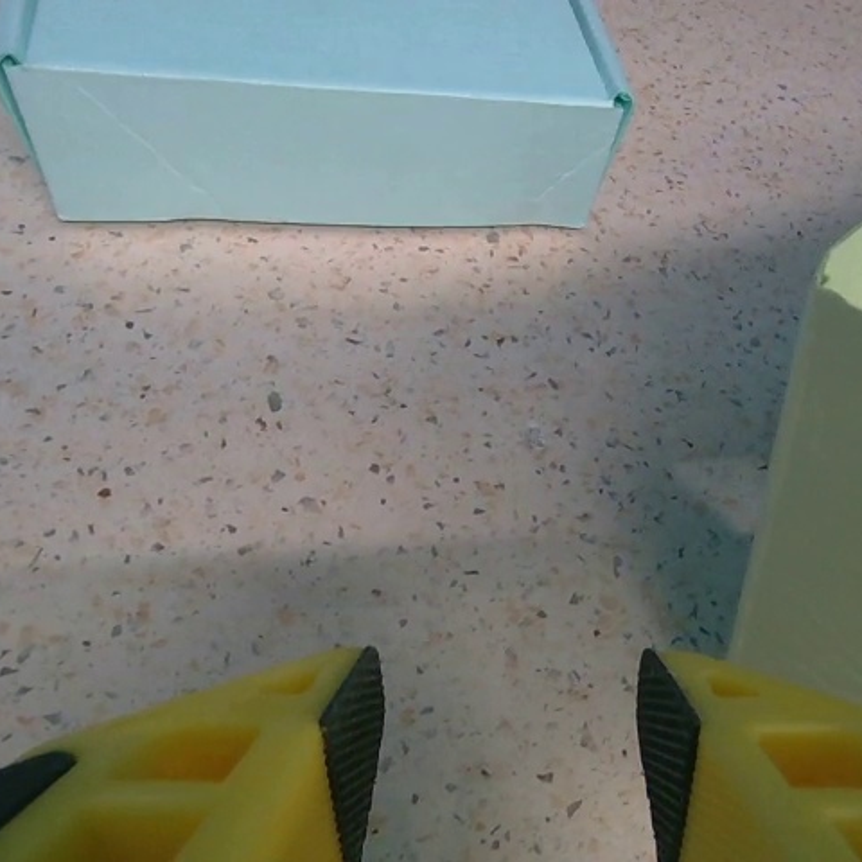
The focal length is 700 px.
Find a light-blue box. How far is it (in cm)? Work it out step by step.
Pixel: (307, 112)
Edge pixels: (9, 113), (631, 113)
Size in the image = 631 - 9 = 622 px
True size ≈ 15.2 cm
Depth = focal length · true size / size in the image = 700 · 15.2 / 622 = 17.1 cm
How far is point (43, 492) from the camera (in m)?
0.145
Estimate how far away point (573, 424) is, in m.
0.182
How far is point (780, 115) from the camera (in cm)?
28.2
